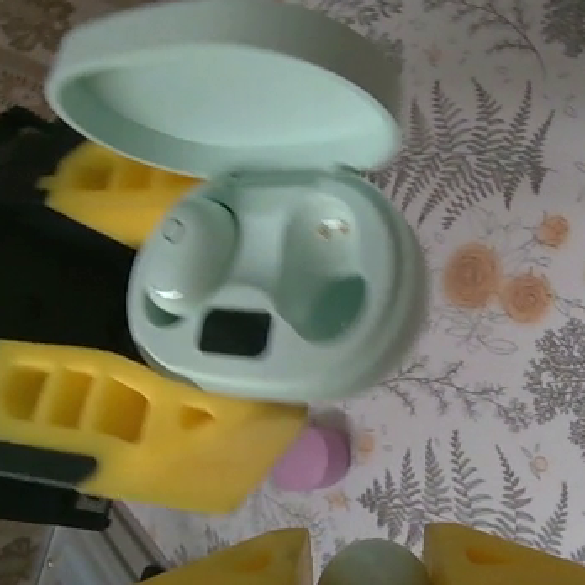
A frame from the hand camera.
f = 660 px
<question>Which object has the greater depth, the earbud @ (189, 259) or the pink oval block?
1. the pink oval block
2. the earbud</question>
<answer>1. the pink oval block</answer>
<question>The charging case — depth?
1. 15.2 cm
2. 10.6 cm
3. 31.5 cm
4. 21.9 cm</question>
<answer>2. 10.6 cm</answer>
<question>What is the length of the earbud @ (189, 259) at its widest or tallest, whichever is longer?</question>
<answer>2.1 cm</answer>
